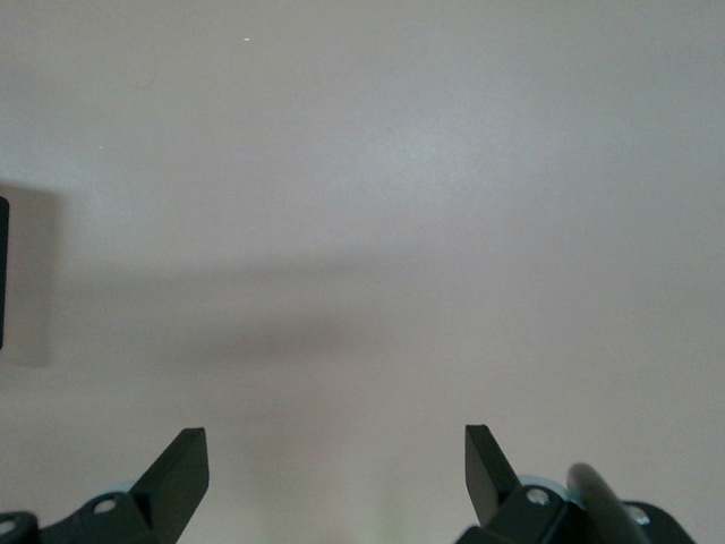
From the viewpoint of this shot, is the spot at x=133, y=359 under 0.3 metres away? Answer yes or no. no
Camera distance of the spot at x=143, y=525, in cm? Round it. around 10 centimetres
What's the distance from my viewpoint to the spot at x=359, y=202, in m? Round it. around 0.59 metres
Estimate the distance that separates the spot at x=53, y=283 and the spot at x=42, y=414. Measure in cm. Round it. around 20 centimetres
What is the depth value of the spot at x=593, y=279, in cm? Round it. around 60 centimetres
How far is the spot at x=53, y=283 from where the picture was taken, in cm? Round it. around 61 centimetres
